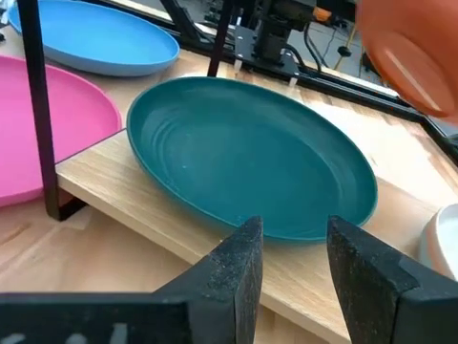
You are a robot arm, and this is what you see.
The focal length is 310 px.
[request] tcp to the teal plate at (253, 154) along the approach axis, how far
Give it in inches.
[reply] about 7.0 in
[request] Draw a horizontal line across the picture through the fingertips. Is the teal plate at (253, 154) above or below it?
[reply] above
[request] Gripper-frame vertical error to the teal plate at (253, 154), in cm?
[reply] 2.8 cm down
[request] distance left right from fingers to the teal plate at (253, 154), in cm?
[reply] 2.5 cm left
